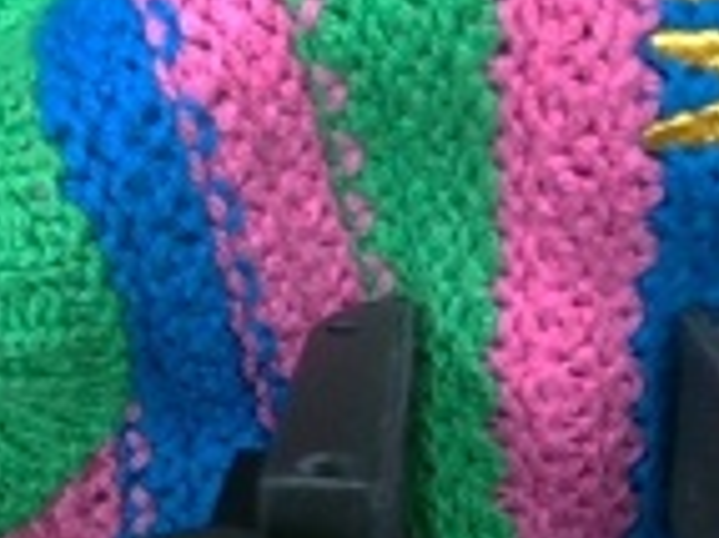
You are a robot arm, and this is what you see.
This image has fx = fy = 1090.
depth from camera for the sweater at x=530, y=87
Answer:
In camera coordinates, the sweater at x=530, y=87 has a depth of 9.3 cm.
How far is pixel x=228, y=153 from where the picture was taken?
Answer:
The distance between the lens and pixel x=228, y=153 is 9.7 cm.
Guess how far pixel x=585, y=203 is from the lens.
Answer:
From where the picture was taken, pixel x=585, y=203 is about 9.5 cm away.
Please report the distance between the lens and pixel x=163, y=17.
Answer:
From where the picture was taken, pixel x=163, y=17 is about 9.7 cm away.
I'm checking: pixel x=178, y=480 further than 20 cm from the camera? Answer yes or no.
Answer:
No.
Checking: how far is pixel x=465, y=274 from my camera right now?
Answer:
In camera coordinates, pixel x=465, y=274 has a depth of 9.9 cm.
